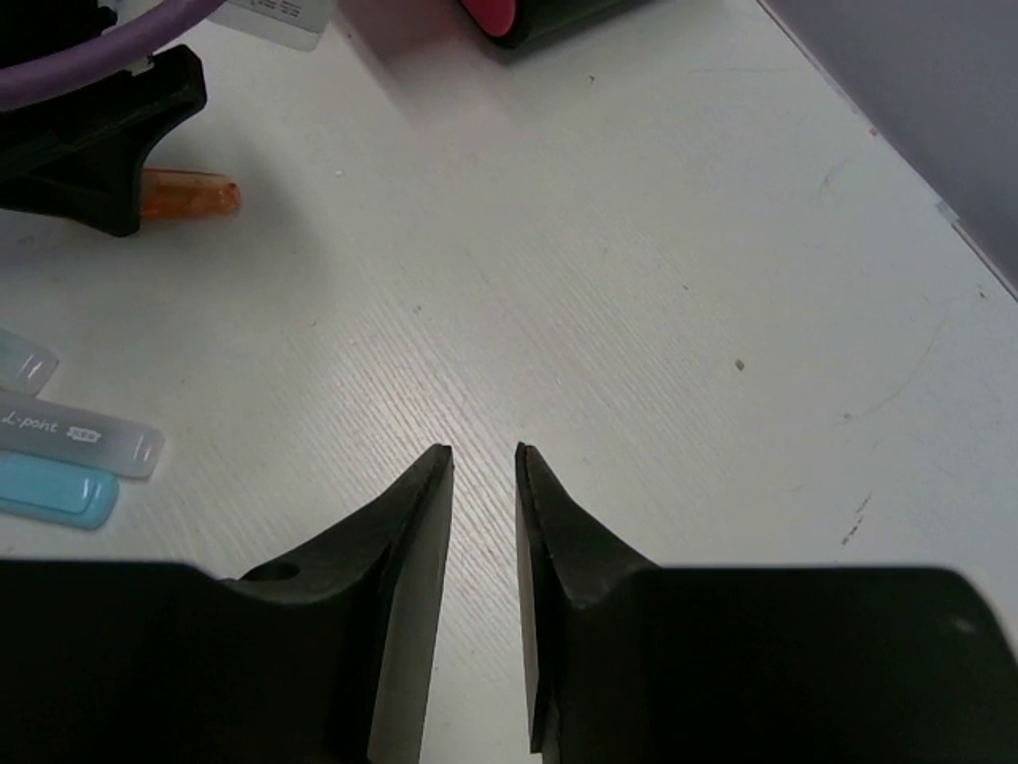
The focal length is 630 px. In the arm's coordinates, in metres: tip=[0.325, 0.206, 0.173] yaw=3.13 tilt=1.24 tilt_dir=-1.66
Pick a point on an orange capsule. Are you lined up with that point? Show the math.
Orange capsule: at (191, 196)
Spot straight below the gripper: (421, 536)
Error right in the image ≈ -0.125 m
Error up in the image ≈ 0.160 m
Image right, in the arm's axes = (cos(yaw), sin(yaw)) = (cos(3.13), sin(3.13)) = (-1.000, 0.012)
Image up, in the arm's axes = (-sin(yaw), cos(yaw)) = (-0.012, -1.000)
Move = error right × image right + error up × image up = -0.125 × (-1.000, 0.012) + 0.160 × (-0.012, -1.000) = (0.123, -0.162) m
Target = tip + move = (0.325, 0.206) + (0.123, -0.162) = (0.448, 0.044) m
Distance to move = √(0.123² + (-0.162)²) = 0.203 m
Lined up (within 0.02 m)? 0.203 ≥ 0.02, so no
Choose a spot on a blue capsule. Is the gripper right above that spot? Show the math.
Blue capsule: at (58, 491)
Spot straight below the gripper: (421, 536)
Error right in the image ≈ -0.151 m
Error up in the image ≈ 0.010 m
Image right, in the arm's axes = (cos(yaw), sin(yaw)) = (cos(3.13), sin(3.13)) = (-1.000, 0.012)
Image up, in the arm's axes = (-sin(yaw), cos(yaw)) = (-0.012, -1.000)
Move = error right × image right + error up × image up = -0.151 × (-1.000, 0.012) + 0.010 × (-0.012, -1.000) = (0.151, -0.012) m
Target = tip + move = (0.325, 0.206) + (0.151, -0.012) = (0.476, 0.194) m
Distance to move = √(0.151² + (-0.012)²) = 0.151 m
Lined up (within 0.02 m)? 0.151 ≥ 0.02, so no
